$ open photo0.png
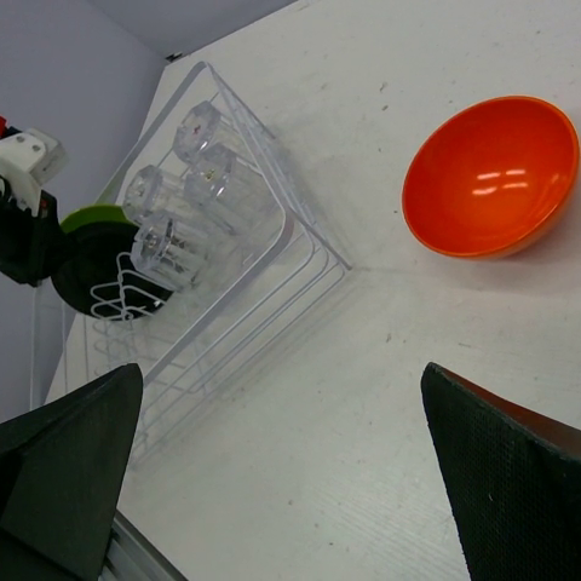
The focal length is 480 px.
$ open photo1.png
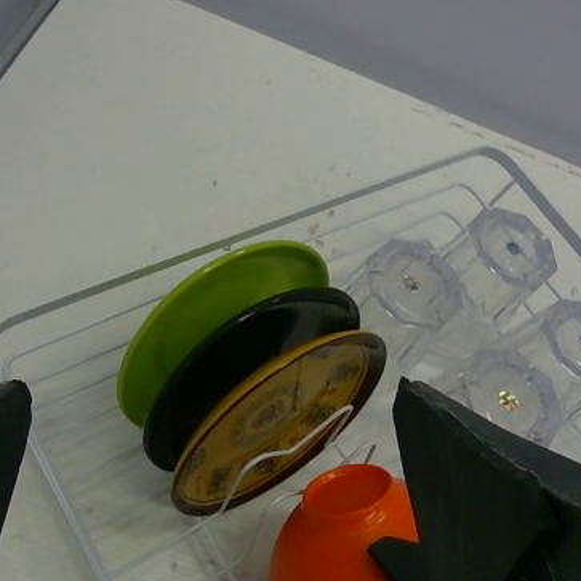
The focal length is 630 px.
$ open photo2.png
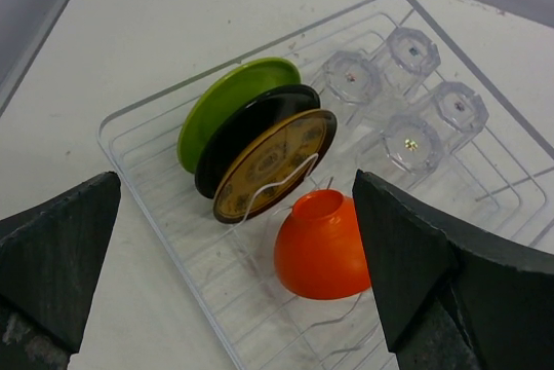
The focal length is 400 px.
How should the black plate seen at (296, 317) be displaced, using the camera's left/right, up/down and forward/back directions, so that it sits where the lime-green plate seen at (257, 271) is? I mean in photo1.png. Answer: 0.8 inches left, 1.0 inches up, 0.4 inches forward
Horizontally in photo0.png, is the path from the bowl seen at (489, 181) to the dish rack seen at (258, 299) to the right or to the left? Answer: left
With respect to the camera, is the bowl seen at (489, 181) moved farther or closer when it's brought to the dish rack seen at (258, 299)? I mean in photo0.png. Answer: farther
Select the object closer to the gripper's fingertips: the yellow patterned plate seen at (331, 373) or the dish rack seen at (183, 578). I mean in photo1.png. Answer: the yellow patterned plate
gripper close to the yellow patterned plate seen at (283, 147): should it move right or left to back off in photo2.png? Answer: left
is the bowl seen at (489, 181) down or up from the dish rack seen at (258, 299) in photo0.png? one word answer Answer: up
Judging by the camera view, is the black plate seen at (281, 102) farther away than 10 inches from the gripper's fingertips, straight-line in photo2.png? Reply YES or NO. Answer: NO
